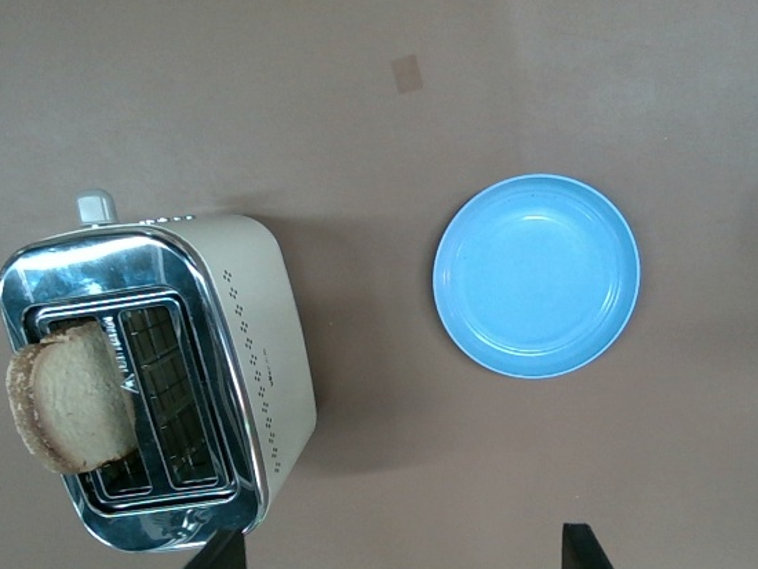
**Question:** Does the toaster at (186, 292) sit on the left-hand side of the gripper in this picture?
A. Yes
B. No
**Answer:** A.

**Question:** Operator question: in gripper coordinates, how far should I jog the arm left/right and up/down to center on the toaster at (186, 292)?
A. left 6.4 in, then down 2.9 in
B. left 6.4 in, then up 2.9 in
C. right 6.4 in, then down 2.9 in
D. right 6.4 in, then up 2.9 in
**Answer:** B.

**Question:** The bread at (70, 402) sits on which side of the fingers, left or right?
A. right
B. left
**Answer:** B.

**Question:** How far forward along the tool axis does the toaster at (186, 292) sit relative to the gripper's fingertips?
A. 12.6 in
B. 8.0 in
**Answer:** B.

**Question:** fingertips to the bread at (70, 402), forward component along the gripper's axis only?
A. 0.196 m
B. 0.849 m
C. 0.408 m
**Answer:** A.

